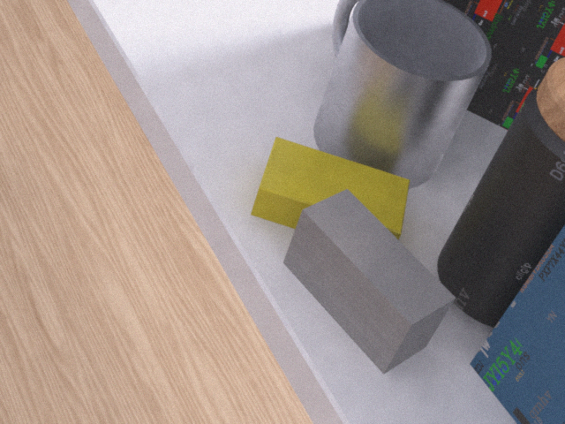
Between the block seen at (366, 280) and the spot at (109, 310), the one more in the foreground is the block seen at (366, 280).
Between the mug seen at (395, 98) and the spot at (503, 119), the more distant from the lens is the spot at (503, 119).
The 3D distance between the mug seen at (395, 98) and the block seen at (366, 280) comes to 4 inches.
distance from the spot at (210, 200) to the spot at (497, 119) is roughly 9 inches
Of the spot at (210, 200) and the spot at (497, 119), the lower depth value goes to the spot at (210, 200).
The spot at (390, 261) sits 18 inches from the camera.
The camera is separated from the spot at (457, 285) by 19 inches.
